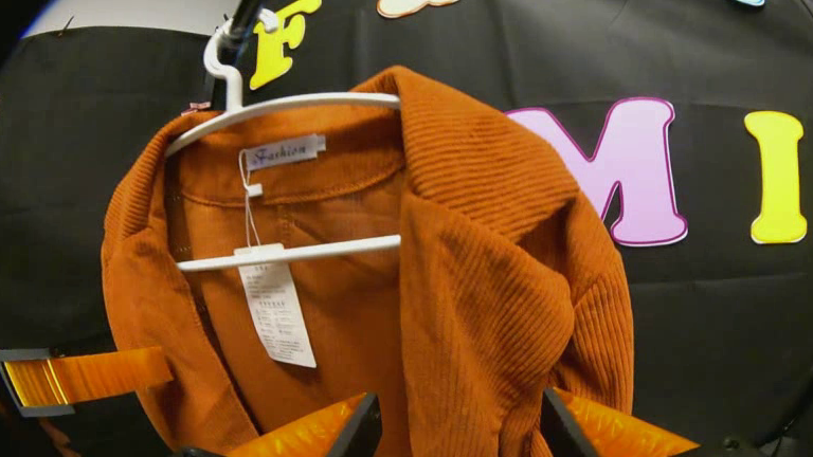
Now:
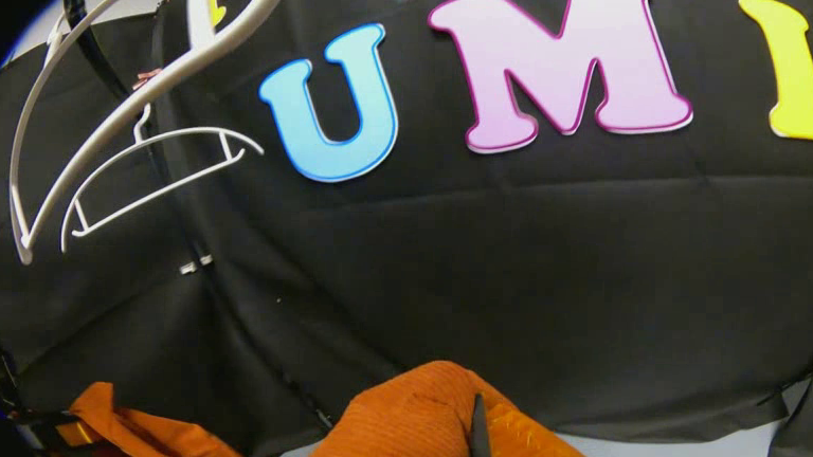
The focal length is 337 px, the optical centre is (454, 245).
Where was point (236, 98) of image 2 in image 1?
hidden
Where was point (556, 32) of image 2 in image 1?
[590, 155]
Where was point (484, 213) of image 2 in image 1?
hidden
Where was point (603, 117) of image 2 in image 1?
[616, 232]
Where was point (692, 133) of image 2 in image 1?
[685, 245]
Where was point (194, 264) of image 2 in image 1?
hidden
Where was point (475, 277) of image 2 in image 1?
hidden
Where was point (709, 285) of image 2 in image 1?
[688, 366]
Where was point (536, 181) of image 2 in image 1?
hidden
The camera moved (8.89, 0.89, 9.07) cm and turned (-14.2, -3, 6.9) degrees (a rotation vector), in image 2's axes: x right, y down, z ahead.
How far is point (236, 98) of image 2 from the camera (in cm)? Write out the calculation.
Match in image 1: hidden, so can't triangulate
Depth ≈ 58.6 cm
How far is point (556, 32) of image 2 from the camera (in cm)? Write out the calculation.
Match in image 1: (590, 155)
Lens distortion: too large to triangulate
Depth ≈ 36.4 cm
